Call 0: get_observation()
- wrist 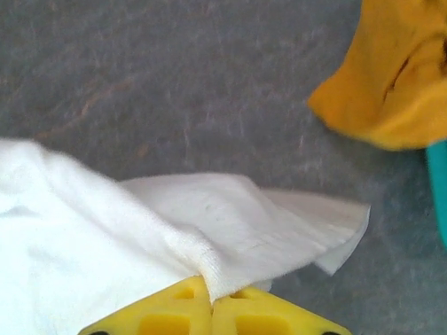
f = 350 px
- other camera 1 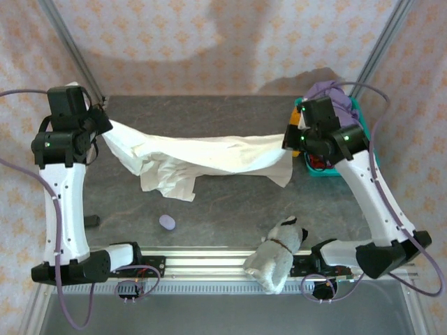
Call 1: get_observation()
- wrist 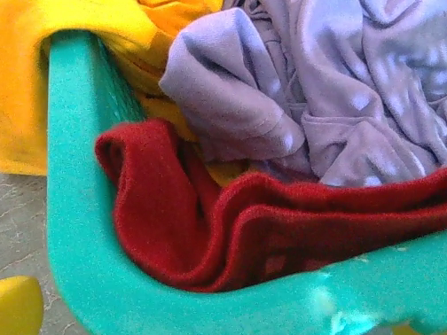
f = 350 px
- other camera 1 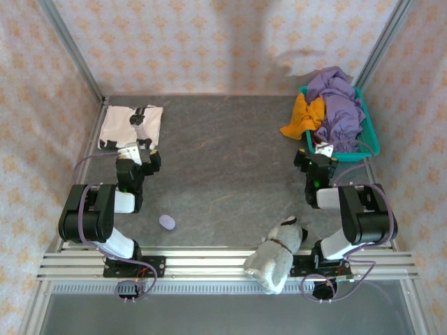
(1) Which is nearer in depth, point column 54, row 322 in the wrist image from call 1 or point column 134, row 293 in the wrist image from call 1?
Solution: Going with point column 134, row 293 in the wrist image from call 1.
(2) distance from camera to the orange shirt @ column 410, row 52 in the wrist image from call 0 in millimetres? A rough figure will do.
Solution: Around 264 mm.
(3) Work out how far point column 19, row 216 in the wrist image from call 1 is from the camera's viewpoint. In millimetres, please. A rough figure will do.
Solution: It's about 197 mm away.
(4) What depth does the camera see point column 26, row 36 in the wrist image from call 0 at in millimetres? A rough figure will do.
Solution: Roughly 528 mm from the viewpoint.
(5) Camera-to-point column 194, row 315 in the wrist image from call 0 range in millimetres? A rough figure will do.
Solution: 71 mm from the camera.
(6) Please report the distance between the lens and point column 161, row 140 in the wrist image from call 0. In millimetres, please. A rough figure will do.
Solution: Approximately 431 mm.
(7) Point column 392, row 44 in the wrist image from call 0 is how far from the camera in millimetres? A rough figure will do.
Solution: Close to 278 mm.
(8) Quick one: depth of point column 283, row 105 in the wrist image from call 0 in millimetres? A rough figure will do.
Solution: Approximately 397 mm.
